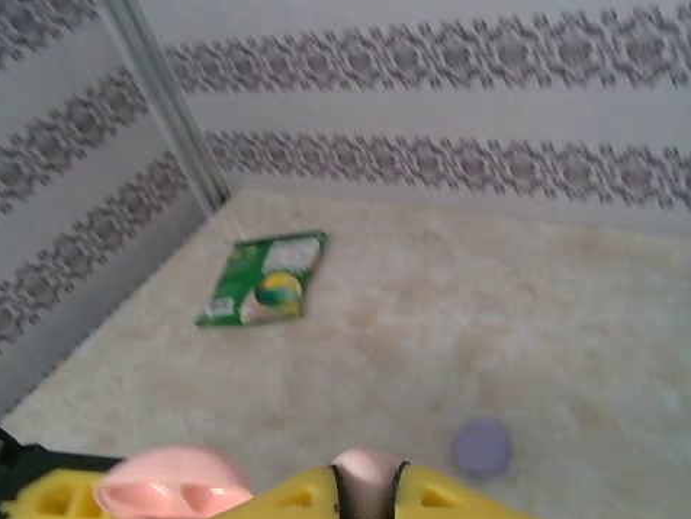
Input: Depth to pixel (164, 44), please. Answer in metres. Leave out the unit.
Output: 0.810
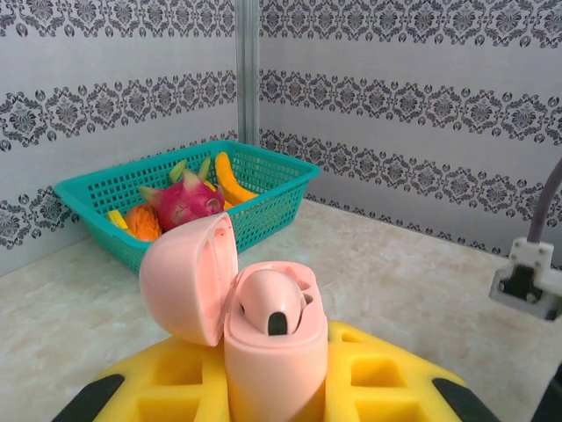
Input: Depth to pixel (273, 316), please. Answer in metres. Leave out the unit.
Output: 0.061
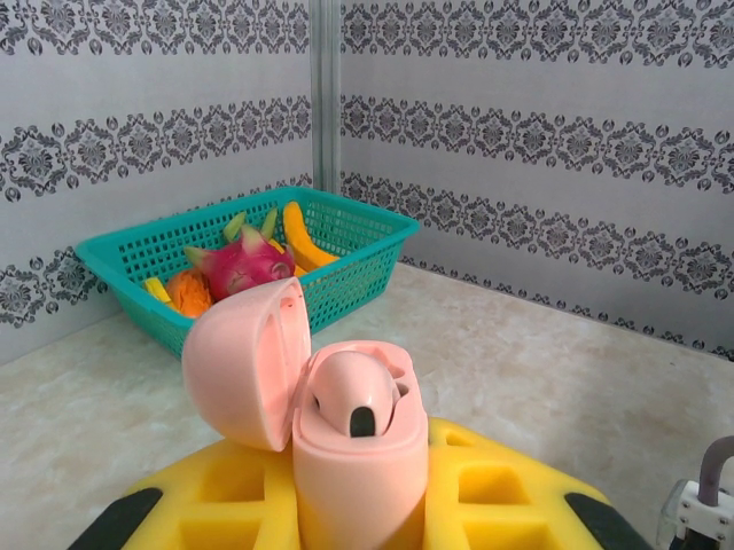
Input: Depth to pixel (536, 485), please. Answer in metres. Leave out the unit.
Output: 0.063
